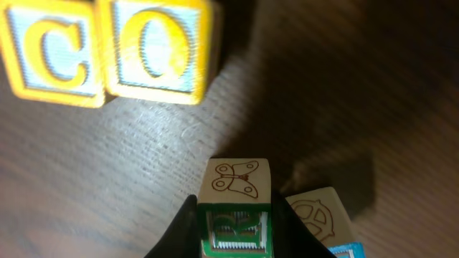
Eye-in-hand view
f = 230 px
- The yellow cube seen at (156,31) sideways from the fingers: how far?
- left 1.8 cm
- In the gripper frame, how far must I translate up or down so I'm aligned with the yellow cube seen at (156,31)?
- up 6.9 cm
